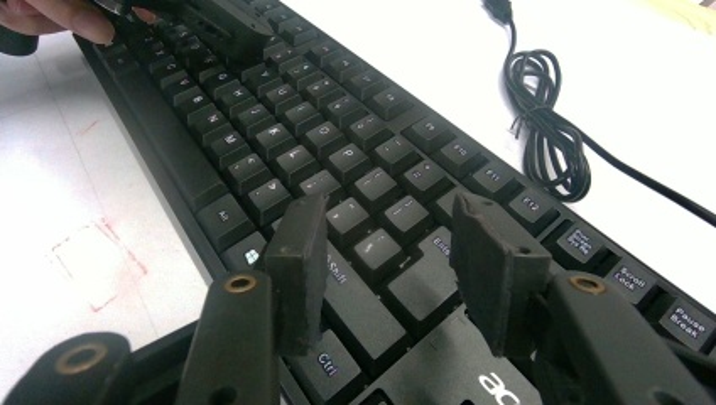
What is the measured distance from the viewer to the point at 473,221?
85mm

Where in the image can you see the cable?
(547, 134)

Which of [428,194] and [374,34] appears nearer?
[428,194]

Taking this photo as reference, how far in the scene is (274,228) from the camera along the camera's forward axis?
0.469 feet

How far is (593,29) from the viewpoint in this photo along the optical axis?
268 mm

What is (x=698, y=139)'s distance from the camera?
0.20 m

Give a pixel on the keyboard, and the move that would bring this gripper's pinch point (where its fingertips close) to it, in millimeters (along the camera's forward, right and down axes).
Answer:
(338, 159), offset (49, -17, -25)

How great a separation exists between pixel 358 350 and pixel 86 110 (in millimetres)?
214

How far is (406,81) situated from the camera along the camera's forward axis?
0.23 metres

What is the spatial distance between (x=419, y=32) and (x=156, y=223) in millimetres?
214

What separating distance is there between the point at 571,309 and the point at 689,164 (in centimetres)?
19.3

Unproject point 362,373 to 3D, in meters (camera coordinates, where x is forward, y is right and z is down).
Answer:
(0.113, 0.002, 0.053)

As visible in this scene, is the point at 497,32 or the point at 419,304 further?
the point at 497,32

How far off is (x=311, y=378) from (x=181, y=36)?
0.706 feet

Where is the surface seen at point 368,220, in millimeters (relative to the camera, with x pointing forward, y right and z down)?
(144, 5, 7)

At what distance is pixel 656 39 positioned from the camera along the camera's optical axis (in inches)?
10.29

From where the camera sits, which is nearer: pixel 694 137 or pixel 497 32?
pixel 694 137

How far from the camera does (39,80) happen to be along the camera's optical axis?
23.3cm

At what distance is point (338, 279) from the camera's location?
0.13 meters
